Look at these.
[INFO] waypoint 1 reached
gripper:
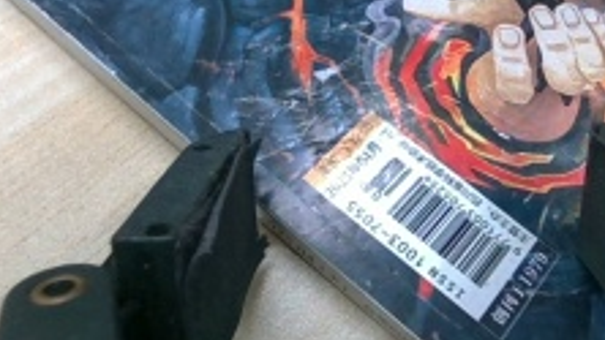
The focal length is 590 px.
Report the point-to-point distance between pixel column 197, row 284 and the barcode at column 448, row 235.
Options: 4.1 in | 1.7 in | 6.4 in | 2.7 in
1.7 in

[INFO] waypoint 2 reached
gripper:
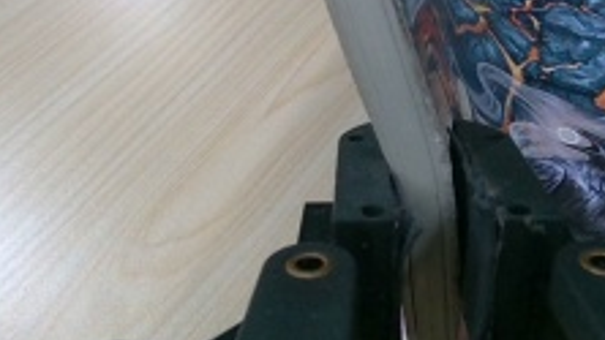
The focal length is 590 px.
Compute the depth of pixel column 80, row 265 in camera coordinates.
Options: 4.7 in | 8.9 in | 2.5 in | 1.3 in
8.9 in

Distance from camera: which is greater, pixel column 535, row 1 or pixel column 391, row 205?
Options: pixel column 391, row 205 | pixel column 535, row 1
pixel column 535, row 1

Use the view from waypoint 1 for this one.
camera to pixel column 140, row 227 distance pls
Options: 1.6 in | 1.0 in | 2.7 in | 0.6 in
2.7 in

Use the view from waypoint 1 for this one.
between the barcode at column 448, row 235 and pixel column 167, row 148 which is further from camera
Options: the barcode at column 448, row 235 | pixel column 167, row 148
pixel column 167, row 148

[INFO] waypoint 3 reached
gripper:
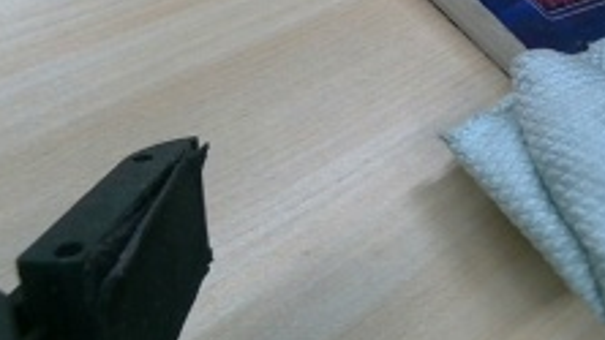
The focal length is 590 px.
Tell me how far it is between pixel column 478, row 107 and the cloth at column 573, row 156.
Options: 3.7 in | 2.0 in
2.0 in

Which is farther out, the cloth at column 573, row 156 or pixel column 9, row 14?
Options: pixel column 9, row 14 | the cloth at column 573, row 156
pixel column 9, row 14

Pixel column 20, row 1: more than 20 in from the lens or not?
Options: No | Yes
No

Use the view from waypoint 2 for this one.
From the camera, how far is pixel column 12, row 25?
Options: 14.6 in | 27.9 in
14.6 in

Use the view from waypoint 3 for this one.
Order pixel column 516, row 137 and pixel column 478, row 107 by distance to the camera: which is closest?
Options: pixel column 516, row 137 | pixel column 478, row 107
pixel column 516, row 137

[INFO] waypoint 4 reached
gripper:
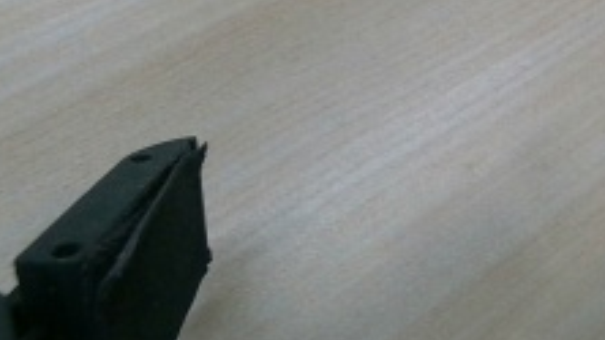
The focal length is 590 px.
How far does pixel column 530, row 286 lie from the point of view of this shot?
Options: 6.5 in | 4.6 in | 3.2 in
4.6 in

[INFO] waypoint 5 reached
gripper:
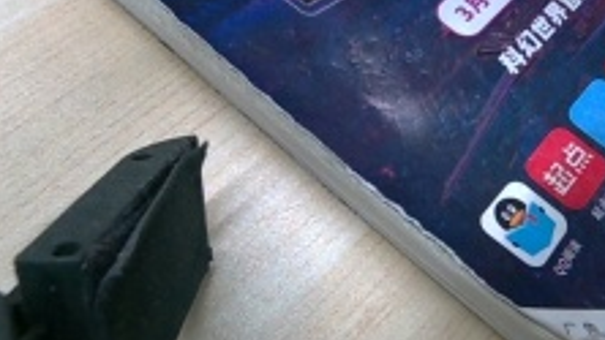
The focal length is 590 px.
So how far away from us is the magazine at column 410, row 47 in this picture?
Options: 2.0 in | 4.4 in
4.4 in

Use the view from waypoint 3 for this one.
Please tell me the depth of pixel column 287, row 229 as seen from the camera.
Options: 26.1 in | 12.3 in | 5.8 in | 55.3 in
5.8 in

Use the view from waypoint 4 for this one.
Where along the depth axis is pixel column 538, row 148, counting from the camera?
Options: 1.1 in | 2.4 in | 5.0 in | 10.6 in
5.0 in

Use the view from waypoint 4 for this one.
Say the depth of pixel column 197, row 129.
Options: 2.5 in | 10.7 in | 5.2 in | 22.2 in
5.2 in

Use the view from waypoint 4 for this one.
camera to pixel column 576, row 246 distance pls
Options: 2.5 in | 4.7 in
4.7 in

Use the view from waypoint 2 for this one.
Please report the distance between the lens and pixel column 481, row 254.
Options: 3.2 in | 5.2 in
3.2 in

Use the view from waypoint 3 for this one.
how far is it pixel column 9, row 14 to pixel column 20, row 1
0.2 in

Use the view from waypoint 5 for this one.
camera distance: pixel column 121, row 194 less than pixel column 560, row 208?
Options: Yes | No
Yes

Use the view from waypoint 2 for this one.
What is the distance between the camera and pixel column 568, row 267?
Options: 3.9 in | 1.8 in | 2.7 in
2.7 in

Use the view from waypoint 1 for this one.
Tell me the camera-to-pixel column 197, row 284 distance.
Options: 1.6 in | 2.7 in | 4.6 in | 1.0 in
2.7 in

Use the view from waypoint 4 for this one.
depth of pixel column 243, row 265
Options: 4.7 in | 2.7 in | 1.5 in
4.7 in

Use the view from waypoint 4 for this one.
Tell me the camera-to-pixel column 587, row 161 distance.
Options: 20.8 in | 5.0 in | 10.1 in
5.0 in

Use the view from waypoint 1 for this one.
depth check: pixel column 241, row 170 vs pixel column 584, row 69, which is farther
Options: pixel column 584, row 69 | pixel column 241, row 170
pixel column 584, row 69

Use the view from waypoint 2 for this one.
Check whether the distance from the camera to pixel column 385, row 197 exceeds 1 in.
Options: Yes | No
Yes

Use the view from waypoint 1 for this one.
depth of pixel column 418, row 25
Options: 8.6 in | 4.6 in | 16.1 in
4.6 in

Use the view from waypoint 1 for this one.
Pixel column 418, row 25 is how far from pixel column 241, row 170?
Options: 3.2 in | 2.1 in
2.1 in

